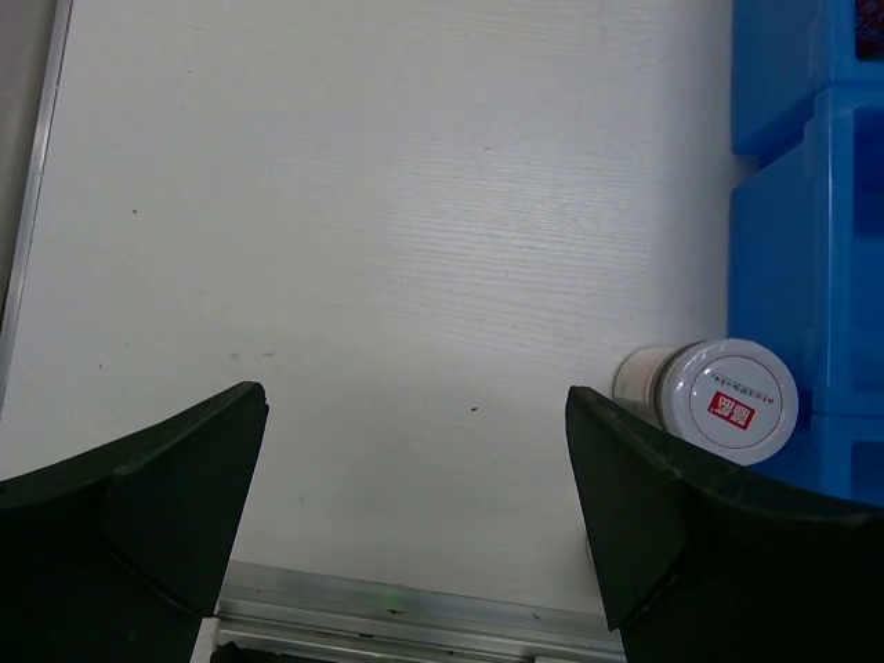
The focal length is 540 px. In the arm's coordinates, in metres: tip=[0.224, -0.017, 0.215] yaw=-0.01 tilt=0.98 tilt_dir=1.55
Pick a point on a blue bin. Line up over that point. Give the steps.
Blue bin: at (808, 213)
Spot straight below the gripper: (424, 391)
Offset right in the picture ≈ 0.190 m
Offset up in the picture ≈ 0.087 m
Picture right, in the arm's axes = (cos(yaw), sin(yaw)) = (cos(-0.01), sin(-0.01)) = (1.000, -0.010)
Picture up, in the arm's axes = (-sin(yaw), cos(yaw)) = (0.010, 1.000)
Move = offset right × picture right + offset up × picture up = 0.190 × (1.000, -0.010) + 0.087 × (0.010, 1.000) = (0.191, 0.085) m
Goal = tip + move = (0.224, -0.017) + (0.191, 0.085) = (0.415, 0.068) m
Distance to move = √(0.191² + 0.085²) = 0.209 m
Lined up before moving (within 0.02 m)? 0.209 ≥ 0.02, so no
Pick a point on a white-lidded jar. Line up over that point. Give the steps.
White-lidded jar: at (723, 394)
Spot straight below the gripper: (424, 391)
Offset right in the picture ≈ 0.144 m
Offset up in the picture ≈ -0.002 m
Picture right, in the arm's axes = (cos(yaw), sin(yaw)) = (cos(-0.01), sin(-0.01)) = (1.000, -0.010)
Picture up, in the arm's axes = (-sin(yaw), cos(yaw)) = (0.010, 1.000)
Move = offset right × picture right + offset up × picture up = 0.144 × (1.000, -0.010) + (-0.002) × (0.010, 1.000) = (0.144, -0.003) m
Goal = tip + move = (0.224, -0.017) + (0.144, -0.003) = (0.368, -0.020) m
Distance to move = √(0.144² + (-0.003)²) = 0.144 m
Lined up before moving (within 0.02 m)? 0.144 ≥ 0.02, so no
